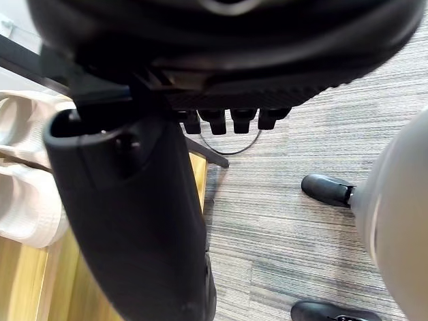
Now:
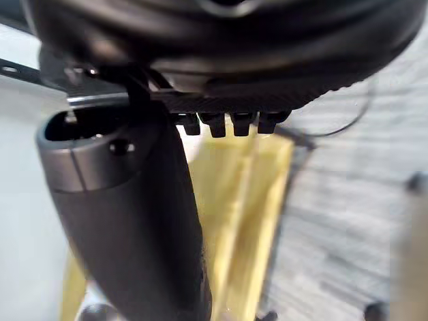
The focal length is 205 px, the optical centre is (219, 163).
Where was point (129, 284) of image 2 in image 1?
on the gripper
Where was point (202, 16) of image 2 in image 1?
on the gripper
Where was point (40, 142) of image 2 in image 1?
on the gripper
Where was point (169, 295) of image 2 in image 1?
on the gripper
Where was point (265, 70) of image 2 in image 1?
on the gripper
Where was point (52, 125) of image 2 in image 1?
on the gripper
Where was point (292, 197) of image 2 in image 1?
[213, 212]
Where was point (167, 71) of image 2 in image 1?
on the gripper
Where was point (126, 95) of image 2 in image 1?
on the gripper
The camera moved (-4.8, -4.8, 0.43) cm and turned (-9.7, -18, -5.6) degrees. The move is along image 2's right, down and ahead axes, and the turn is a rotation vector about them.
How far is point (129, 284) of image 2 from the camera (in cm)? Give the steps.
Match in image 1: it moves with the camera, so can't triangulate
Depth ≈ 5.8 cm
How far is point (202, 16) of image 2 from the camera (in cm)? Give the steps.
Match in image 1: it moves with the camera, so can't triangulate
Depth ≈ 4.1 cm
